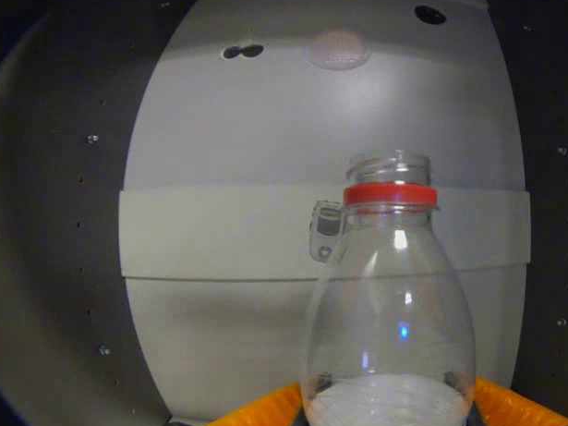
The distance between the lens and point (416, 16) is 0.22 m.
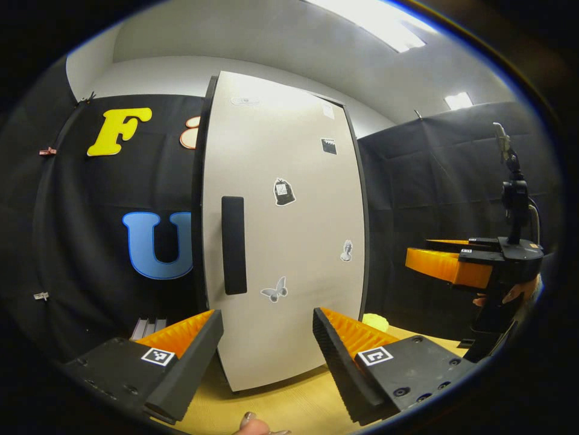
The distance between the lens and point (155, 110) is 0.65 m.
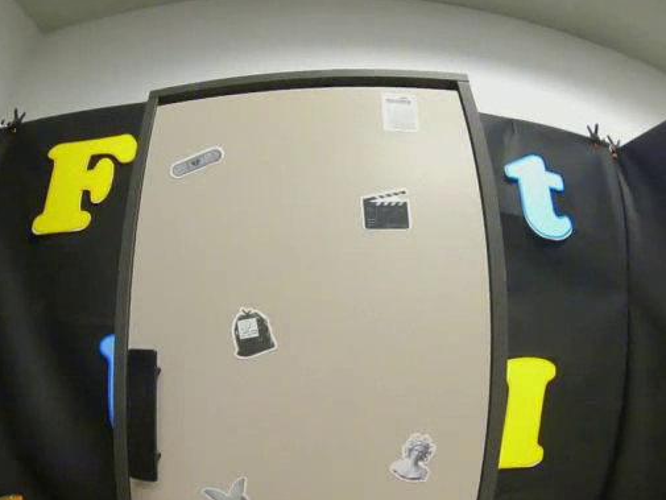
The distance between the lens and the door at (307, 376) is 0.35 m.
